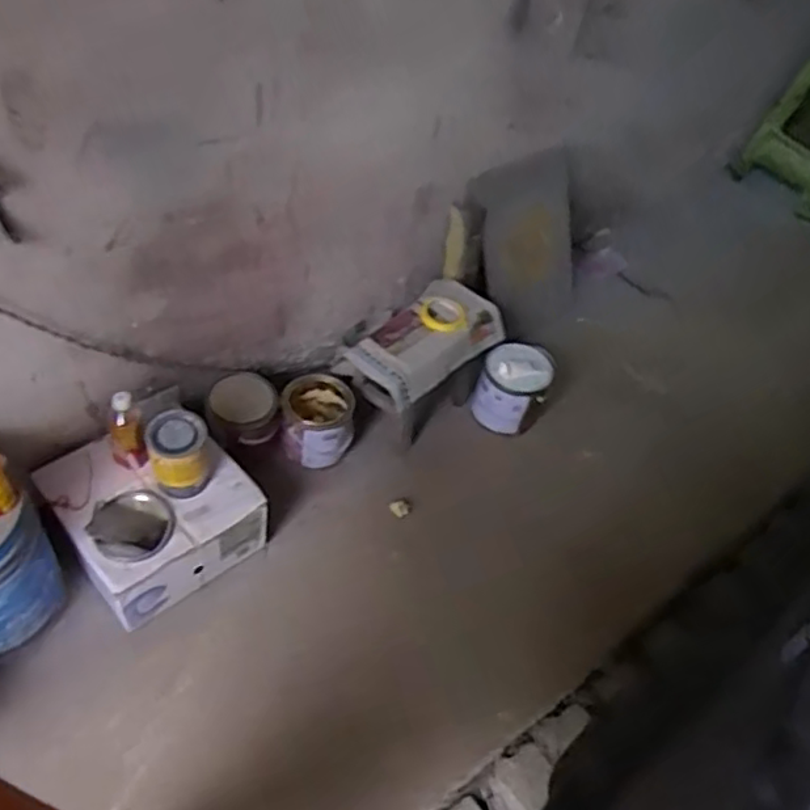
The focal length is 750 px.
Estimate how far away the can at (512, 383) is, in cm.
176.3
